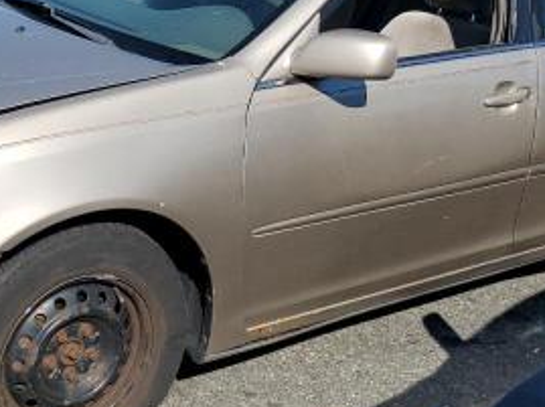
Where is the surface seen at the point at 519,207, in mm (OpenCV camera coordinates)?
(873, 10, 3813)

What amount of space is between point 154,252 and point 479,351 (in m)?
1.59

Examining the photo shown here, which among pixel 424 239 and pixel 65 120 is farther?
pixel 424 239

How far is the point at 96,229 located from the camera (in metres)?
2.72

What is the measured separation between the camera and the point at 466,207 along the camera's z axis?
11.9 feet

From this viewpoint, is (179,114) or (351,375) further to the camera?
(351,375)

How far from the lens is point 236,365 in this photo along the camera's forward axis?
3.62m

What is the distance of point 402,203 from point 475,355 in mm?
819

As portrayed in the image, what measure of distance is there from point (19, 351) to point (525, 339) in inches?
83.1

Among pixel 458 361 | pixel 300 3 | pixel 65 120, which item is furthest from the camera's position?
pixel 458 361

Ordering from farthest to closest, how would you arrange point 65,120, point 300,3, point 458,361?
point 458,361 > point 300,3 > point 65,120

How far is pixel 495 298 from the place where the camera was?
4434mm

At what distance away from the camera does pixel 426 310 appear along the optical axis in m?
4.23

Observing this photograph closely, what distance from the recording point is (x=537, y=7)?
3.82 m

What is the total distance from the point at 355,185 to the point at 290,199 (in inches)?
9.9

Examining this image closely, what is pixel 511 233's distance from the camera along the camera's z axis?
3856 millimetres

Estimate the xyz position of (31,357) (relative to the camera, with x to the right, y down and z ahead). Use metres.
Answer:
(-0.62, 0.40, 2.74)

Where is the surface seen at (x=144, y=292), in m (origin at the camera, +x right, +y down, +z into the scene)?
(-0.35, 0.24, 2.88)

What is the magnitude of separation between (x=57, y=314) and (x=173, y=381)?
617 mm

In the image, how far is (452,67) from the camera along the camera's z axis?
11.5ft

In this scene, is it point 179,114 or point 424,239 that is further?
point 424,239

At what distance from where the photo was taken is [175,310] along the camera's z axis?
2.98m

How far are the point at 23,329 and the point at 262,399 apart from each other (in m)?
0.99
